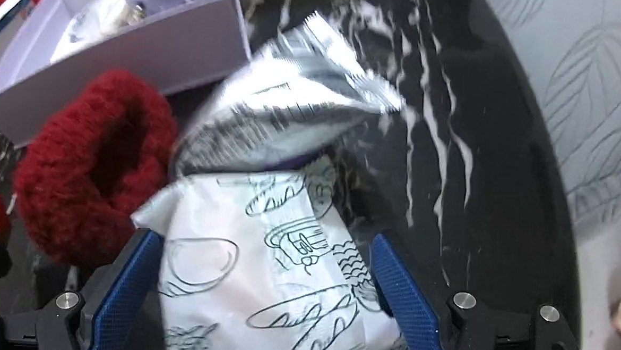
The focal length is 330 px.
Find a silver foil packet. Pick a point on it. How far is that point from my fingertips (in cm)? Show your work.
Where the fingertips would meet: at (269, 232), depth ≈ 12.9 cm
Silver foil packet: at (303, 90), depth ≈ 10.9 cm
Forward = object depth − fingertip depth = 10.9 − 12.9 = -2.0 cm
Right of the fingertips ≈ 1.2 cm
Down from the fingertips ≈ -5.4 cm
Total distance = √(forward² + right² + down²) = √((-2.0)² + 1.2² + (-5.4)²) = 5.9 cm
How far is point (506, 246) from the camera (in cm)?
11.6
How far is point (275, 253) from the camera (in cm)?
9.2
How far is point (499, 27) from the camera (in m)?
0.197
